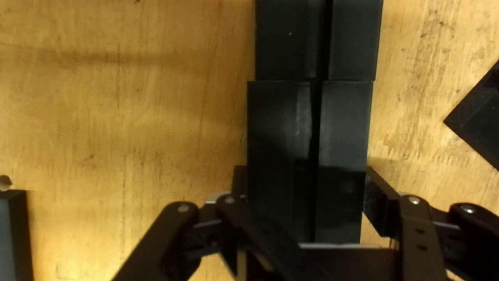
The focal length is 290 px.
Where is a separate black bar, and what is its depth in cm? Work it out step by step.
Position in the image: (345, 111)
Endpoints: (318, 159), (366, 163)
Size in the image = √((366 − 318)² + (163 − 159)²) = 48 px
Real size ≈ 2.4 cm
Distance from the camera = focal length × real size ÷ size in the image = 290 × 2.4 ÷ 48 = 14.5 cm
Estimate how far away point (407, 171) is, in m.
0.179
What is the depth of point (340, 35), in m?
0.134
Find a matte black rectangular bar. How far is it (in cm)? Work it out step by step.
Position in the image: (356, 20)
Endpoints: (330, 38), (378, 41)
Size in the image = √((378 − 330)² + (41 − 38)²) = 48 px
Real size ≈ 2.3 cm
Distance from the camera = focal length × real size ÷ size in the image = 290 × 2.3 ÷ 48 = 13.9 cm
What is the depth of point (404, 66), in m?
0.164
